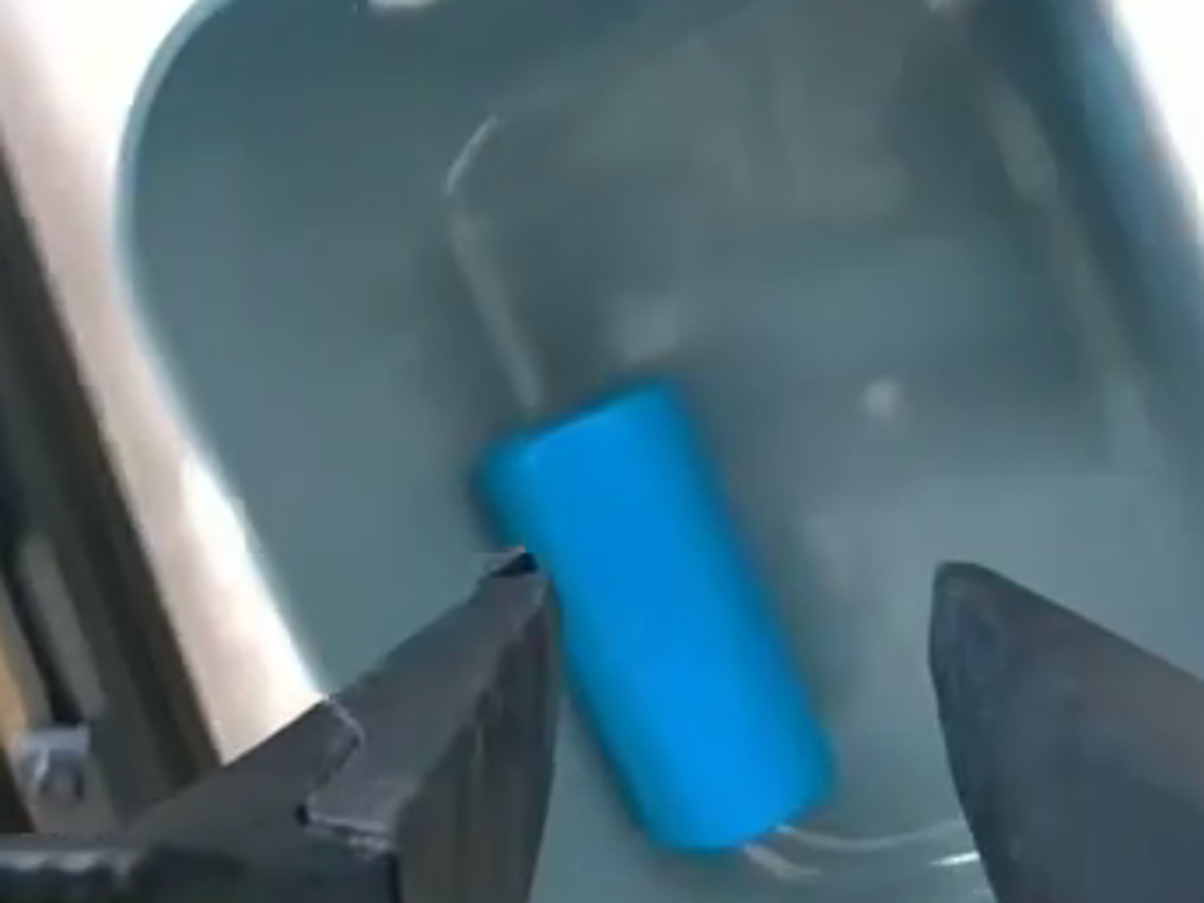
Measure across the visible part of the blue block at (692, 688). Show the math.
Physical size ≈ 6.0 cm
Edges: (569, 418), (761, 838)
Size in pixels = sqrt((761 - 569)^2 + (838 - 418)^2) = 462 px
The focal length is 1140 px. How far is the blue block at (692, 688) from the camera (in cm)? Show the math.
Depth = focal length * physical size / size in pixels = 1140 * 6.0 / 462 = 14.8 cm
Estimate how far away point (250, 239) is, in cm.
12.5
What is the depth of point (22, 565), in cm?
18.1
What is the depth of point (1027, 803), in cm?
8.5
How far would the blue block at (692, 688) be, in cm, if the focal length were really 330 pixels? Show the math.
Depth = focal length * physical size / size in pixels = 330 * 6.0 / 462 = 4.3 cm
